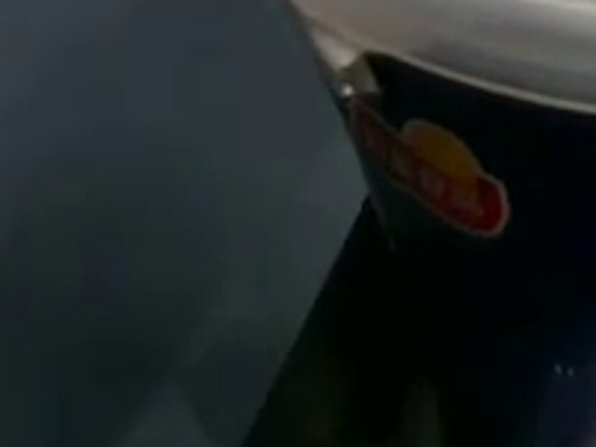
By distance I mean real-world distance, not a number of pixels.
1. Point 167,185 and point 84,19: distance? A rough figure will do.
Approximately 77 mm.
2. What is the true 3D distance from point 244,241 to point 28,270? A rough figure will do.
Approximately 58 mm.
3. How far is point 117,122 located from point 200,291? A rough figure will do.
Approximately 67 mm.
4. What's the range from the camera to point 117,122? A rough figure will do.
Approximately 316 mm.
